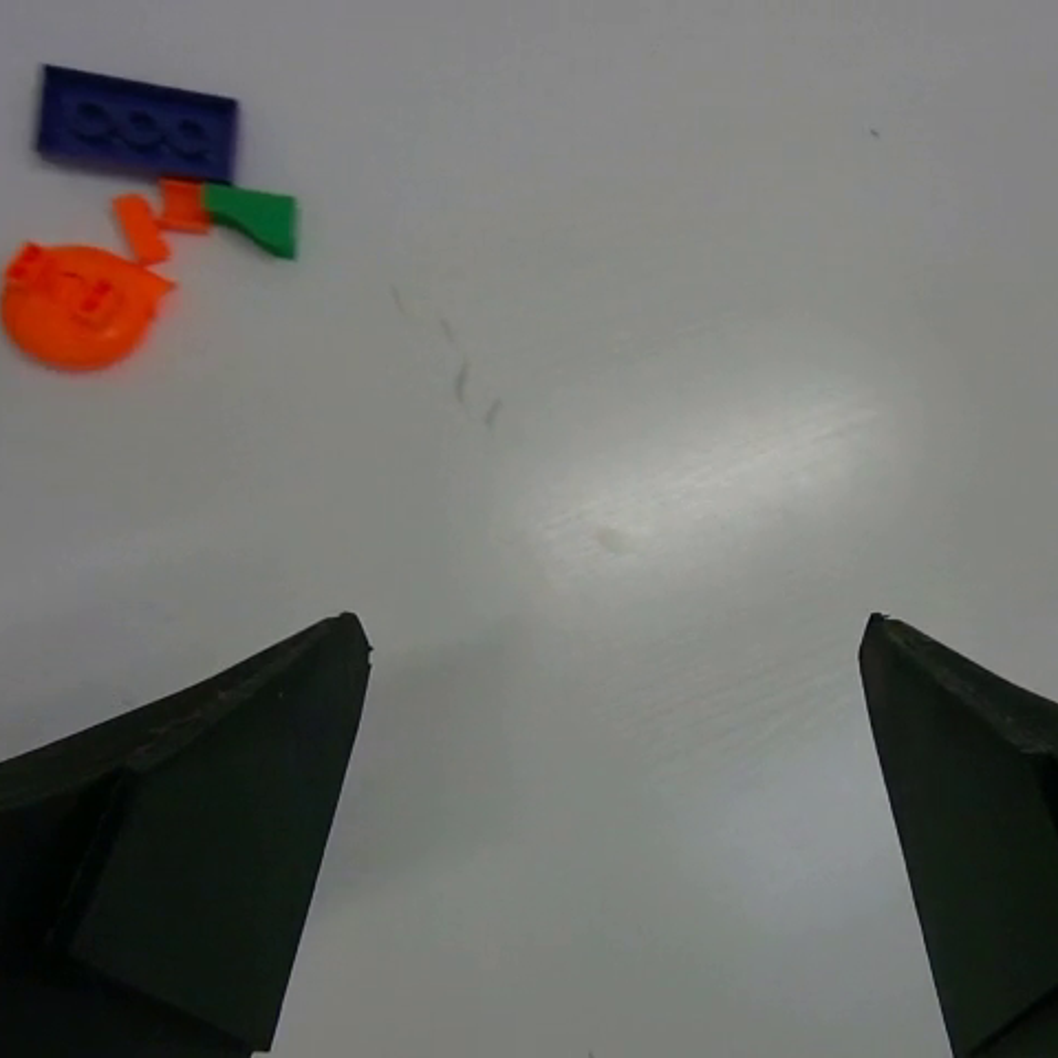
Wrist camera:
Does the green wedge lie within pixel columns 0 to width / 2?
yes
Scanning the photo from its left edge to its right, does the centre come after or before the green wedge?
after
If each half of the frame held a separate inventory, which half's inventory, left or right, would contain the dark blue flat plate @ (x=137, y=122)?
left
